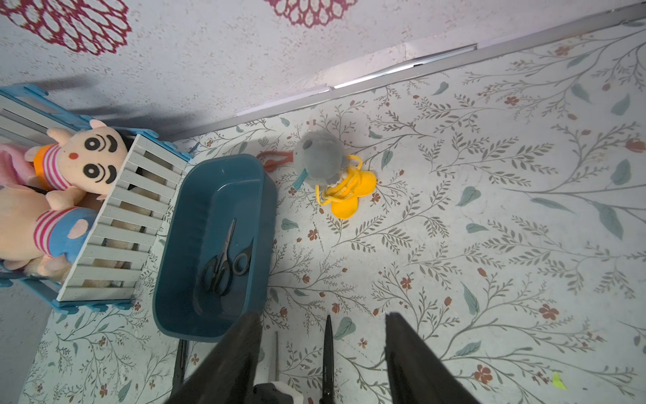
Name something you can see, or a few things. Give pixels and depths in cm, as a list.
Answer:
- box (174, 279): 35.7 cm

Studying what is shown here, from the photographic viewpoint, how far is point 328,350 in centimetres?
29.0

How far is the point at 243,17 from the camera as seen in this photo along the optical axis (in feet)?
1.177

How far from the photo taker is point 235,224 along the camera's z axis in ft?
1.322

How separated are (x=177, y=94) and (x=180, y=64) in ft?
0.253

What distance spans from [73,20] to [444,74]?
1.939 feet

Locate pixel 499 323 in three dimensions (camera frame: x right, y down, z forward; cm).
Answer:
(19.5, 12.7, 24.5)

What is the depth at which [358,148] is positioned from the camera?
1.212 feet

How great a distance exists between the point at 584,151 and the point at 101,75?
774 mm

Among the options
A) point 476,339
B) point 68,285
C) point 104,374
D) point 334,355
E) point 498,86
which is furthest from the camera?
point 104,374

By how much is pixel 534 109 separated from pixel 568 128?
4.2 cm

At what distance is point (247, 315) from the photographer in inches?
3.63

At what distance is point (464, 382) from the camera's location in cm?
24.0

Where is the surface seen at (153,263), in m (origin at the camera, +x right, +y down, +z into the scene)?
(-0.325, 0.119, 0.440)

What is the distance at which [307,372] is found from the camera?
0.960 ft

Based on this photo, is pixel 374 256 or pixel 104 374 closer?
pixel 374 256

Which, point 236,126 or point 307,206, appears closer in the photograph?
point 307,206

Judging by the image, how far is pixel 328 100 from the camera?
0.425m
